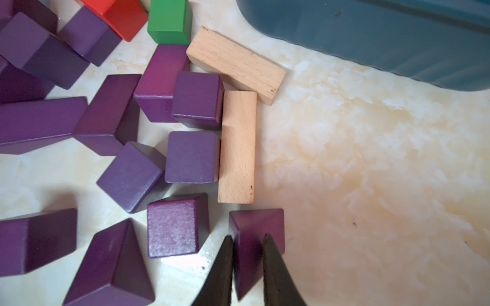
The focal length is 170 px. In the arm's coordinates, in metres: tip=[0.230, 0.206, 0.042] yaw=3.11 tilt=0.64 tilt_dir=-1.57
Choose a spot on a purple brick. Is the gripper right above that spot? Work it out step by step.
Purple brick: at (111, 282)
Going straight down, the gripper lands at: (247, 244)
Offset right in the picture ≈ -0.076 m
Offset up in the picture ≈ -0.020 m
Picture right, in the arm's axes = (cos(yaw), sin(yaw)) = (cos(3.11), sin(3.11)) = (-1.000, 0.032)
Picture up, in the arm's axes = (-sin(yaw), cos(yaw)) = (-0.032, -1.000)
Move = offset right × picture right + offset up × picture up = -0.076 × (-1.000, 0.032) + (-0.020) × (-0.032, -1.000) = (0.077, 0.018) m
New position = tip + move = (0.230, 0.206) + (0.077, 0.018) = (0.307, 0.224) m
Length of the move = √(0.077² + 0.018²) = 0.079 m
Lined up (within 0.02 m)? 0.079 ≥ 0.02, so no
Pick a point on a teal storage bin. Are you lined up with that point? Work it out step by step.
Teal storage bin: at (424, 40)
Going straight down, the gripper lands at: (247, 244)
Offset right in the picture ≈ 0.103 m
Offset up in the picture ≈ 0.109 m
Picture right, in the arm's axes = (cos(yaw), sin(yaw)) = (cos(3.11), sin(3.11)) = (-1.000, 0.032)
Picture up, in the arm's axes = (-sin(yaw), cos(yaw)) = (-0.032, -1.000)
Move = offset right × picture right + offset up × picture up = 0.103 × (-1.000, 0.032) + 0.109 × (-0.032, -1.000) = (-0.106, -0.106) m
New position = tip + move = (0.230, 0.206) + (-0.106, -0.106) = (0.124, 0.100) m
Length of the move = √((-0.106)² + (-0.106)²) = 0.150 m
Lined up (within 0.02 m)? 0.150 ≥ 0.02, so no
